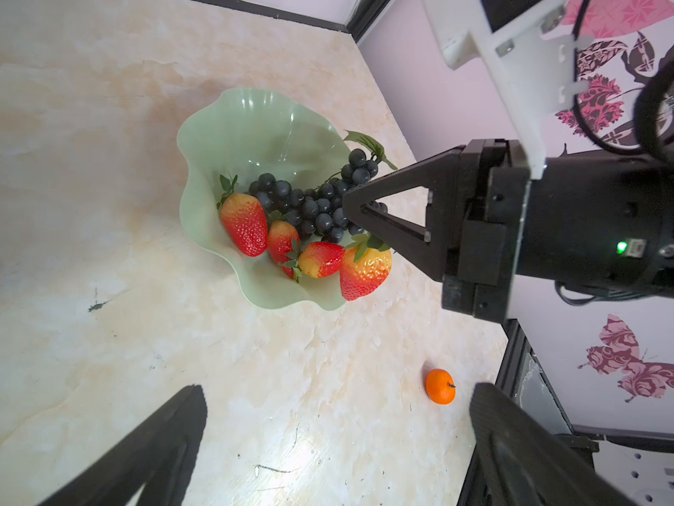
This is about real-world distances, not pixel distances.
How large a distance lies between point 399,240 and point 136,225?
0.732 feet

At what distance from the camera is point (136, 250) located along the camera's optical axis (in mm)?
238

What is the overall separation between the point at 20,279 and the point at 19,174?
7.4cm

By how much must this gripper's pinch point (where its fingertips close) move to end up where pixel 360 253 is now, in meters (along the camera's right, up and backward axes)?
(0.018, 0.047, -0.105)

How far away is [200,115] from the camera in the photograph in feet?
0.79

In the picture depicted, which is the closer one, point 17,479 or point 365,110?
point 17,479

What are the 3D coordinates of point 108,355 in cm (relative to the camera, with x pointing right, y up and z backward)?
(-16.7, -6.9, -21.0)

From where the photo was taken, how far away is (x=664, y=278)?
4.56 inches

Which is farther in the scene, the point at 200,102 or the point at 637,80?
the point at 637,80

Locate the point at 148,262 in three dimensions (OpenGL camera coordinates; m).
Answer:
(-0.161, -0.007, -0.241)

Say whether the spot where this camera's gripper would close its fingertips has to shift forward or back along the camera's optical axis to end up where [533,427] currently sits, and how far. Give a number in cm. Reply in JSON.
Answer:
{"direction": "back", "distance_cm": 2.4}

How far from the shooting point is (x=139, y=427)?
75 millimetres

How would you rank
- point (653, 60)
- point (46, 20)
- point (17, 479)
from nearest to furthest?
point (17, 479) → point (46, 20) → point (653, 60)

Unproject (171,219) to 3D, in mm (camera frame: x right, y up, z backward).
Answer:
(-154, 30, -262)

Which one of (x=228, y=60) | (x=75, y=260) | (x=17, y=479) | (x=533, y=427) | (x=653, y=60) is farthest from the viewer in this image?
(x=653, y=60)

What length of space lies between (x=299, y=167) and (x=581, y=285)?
30.1cm

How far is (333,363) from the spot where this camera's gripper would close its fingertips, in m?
0.24

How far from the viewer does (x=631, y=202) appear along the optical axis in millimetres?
113

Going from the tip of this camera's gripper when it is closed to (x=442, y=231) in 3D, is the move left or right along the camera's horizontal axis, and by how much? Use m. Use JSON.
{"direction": "right", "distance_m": 0.058}

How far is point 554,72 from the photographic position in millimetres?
119

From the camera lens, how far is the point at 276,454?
0.26 metres

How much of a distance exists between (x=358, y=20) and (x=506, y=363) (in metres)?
0.75

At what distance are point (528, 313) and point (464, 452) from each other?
366 mm

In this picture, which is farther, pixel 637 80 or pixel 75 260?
pixel 637 80

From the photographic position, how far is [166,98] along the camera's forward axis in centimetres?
29.2

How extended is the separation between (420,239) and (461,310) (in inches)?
1.85

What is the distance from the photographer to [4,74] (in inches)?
8.45
